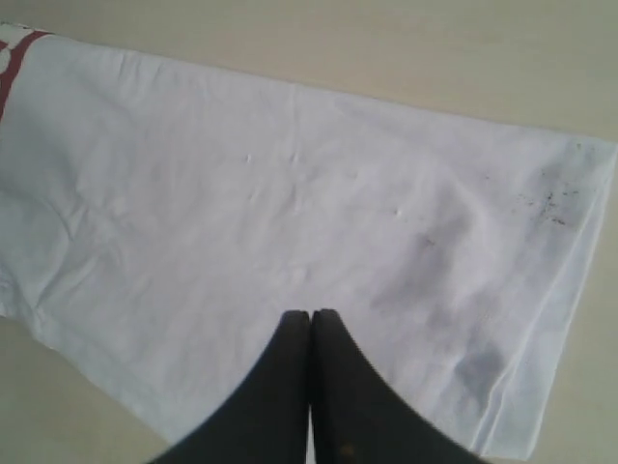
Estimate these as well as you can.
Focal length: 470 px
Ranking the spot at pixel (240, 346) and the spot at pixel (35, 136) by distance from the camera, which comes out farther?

spot at pixel (35, 136)

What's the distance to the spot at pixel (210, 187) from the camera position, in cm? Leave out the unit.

33.0

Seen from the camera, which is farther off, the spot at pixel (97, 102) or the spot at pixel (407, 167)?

spot at pixel (97, 102)

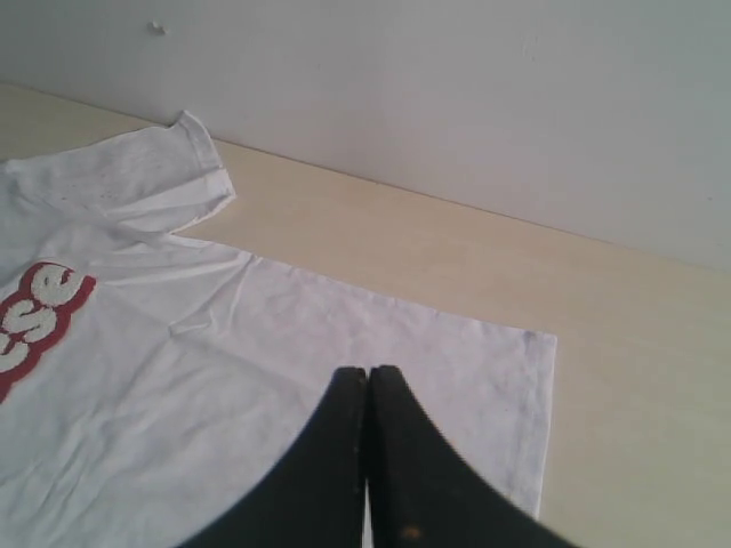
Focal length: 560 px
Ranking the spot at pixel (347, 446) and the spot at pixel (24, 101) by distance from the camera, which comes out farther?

spot at pixel (24, 101)

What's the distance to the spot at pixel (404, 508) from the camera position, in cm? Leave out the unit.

6.8

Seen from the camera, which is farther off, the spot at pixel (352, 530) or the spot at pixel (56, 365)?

spot at pixel (56, 365)

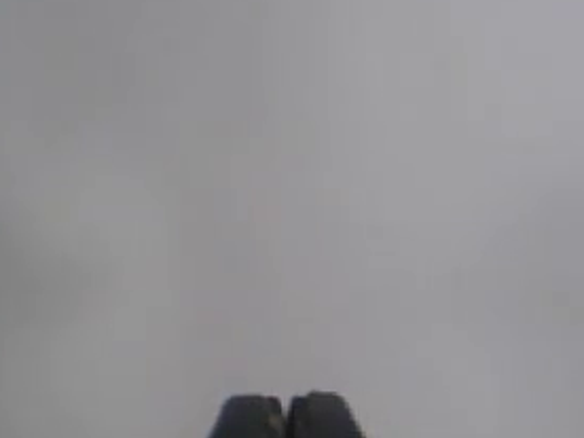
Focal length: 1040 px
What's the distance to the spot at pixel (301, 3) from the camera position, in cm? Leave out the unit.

62.6

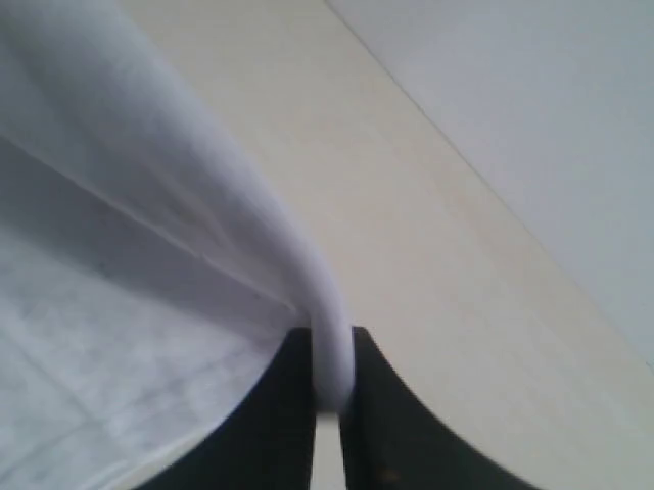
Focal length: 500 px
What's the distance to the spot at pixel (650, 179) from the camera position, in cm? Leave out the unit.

28.9

